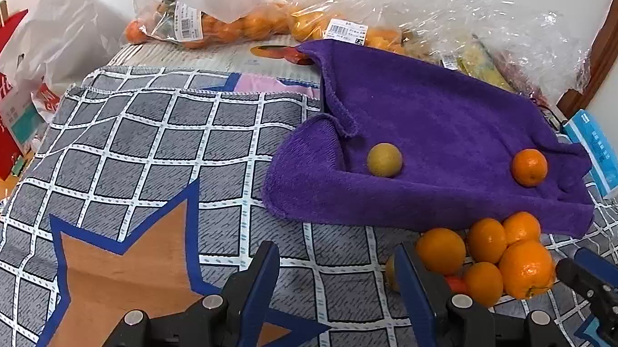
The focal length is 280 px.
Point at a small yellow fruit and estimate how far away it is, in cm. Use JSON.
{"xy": [383, 158], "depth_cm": 20.3}
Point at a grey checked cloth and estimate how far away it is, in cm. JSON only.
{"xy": [128, 137], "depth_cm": 18.1}
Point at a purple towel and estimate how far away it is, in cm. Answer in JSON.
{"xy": [458, 131], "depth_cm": 29.0}
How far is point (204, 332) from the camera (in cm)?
6.0
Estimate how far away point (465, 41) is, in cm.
35.3
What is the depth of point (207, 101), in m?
0.23
